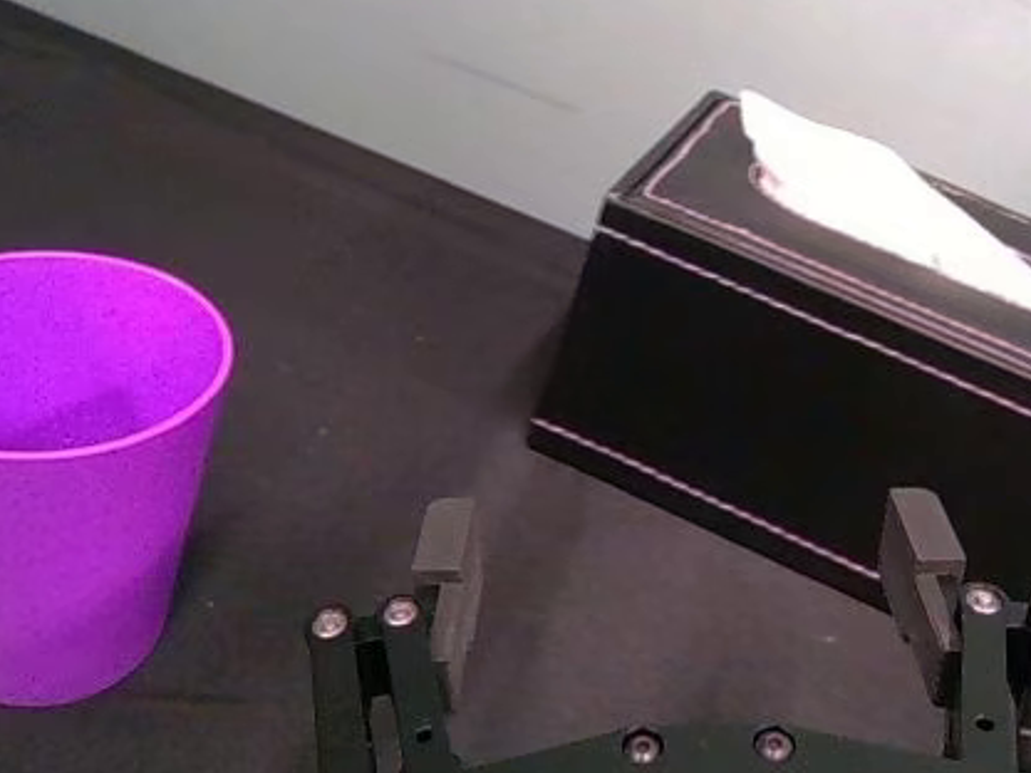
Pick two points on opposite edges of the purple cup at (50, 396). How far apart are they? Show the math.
Physical size: about 9.2 cm
Opposite edges: (0, 256), (144, 656)
Size in the image = sqrt((144 - 0)^2 + (656 - 256)^2) = 425 px
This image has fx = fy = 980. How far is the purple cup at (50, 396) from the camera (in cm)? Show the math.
Depth = focal length * physical size / size in the image = 980 * 9.2 / 425 = 21.2 cm
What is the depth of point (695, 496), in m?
0.307
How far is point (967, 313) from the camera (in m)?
0.274
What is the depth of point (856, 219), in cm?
29.8
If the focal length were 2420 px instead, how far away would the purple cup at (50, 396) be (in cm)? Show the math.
Depth = focal length * physical size / size in the image = 2420 * 9.2 / 425 = 52.4 cm
